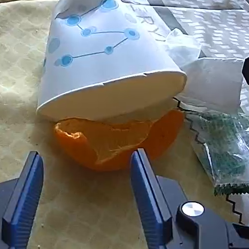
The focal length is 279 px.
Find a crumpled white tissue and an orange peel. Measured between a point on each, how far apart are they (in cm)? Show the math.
Crumpled white tissue: at (210, 80), depth ≈ 17.3 cm
Orange peel: at (120, 143), depth ≈ 14.8 cm
Difference in the image plane ≈ 7.4 cm
Depth difference = 17.3 - 14.8 = 2.5 cm
Straight-line distance = sqrt(difference in the image plane^2 + depth difference^2) = sqrt(7.4^2 + 2.5^2) = 7.8 cm
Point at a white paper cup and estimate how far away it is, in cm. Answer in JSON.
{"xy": [106, 62], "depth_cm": 14.9}
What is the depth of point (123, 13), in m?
0.169
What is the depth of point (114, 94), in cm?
14.6
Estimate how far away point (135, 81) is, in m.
0.144
